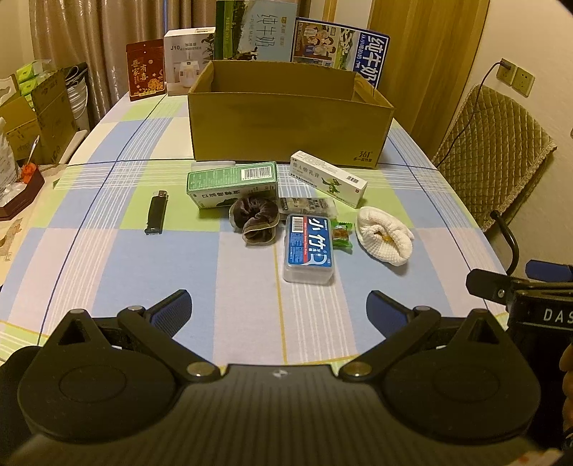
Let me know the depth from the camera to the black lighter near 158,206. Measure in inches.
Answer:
About 13.8 in.
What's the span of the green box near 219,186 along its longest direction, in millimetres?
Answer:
Best guess, 112 mm.
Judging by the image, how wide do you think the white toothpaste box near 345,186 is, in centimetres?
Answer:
Looks like 4.4 cm.
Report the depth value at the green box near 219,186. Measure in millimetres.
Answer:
Somewhere near 313 mm.
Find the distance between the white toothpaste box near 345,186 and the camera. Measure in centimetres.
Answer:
About 38.3 cm from the camera.
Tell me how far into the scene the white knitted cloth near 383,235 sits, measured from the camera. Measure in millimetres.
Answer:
Somewhere near 314 mm.
